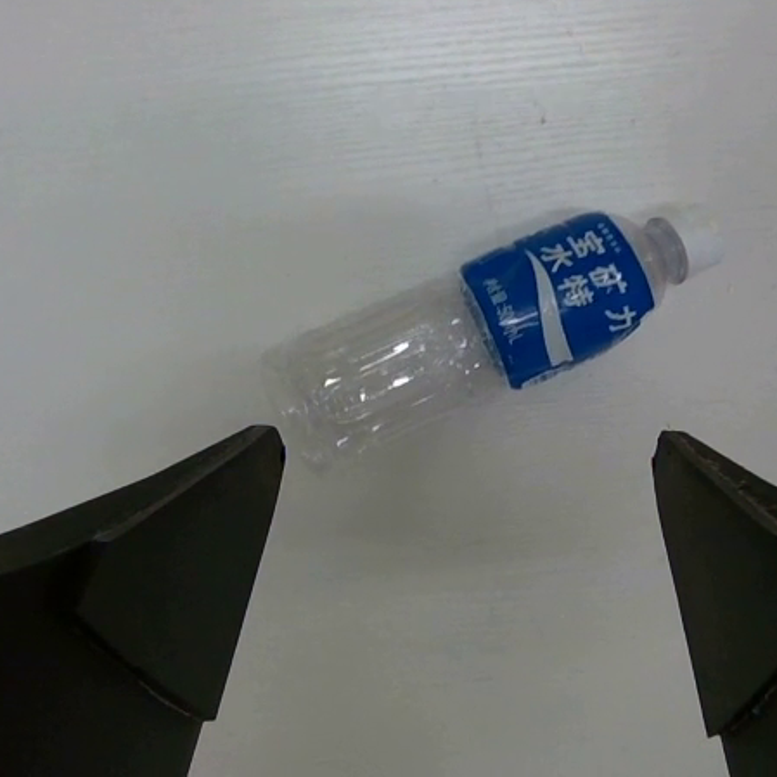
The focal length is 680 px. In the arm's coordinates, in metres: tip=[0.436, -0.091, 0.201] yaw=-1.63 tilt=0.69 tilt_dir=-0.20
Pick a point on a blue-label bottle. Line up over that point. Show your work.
Blue-label bottle: at (502, 336)
Where the gripper would land: (438, 326)
Error right in the picture ~ 0.025 m
Error up in the picture ~ 0.004 m
Picture right, in the arm's axes = (cos(yaw), sin(yaw)) = (cos(-1.63), sin(-1.63)) = (-0.059, -0.998)
Picture up, in the arm's axes = (-sin(yaw), cos(yaw)) = (0.998, -0.059)
Move = error right * picture right + error up * picture up = 0.025 * (-0.059, -0.998) + 0.004 * (0.998, -0.059) = (0.003, -0.025) m
Goal = tip + move = (0.436, -0.091) + (0.003, -0.025) = (0.439, -0.116) m
Distance to move = sqrt(0.003**2 + (-0.025)**2) = 0.025 m
Lined up before the move (within 0.02 m)? 0.025 >= 0.02, so no
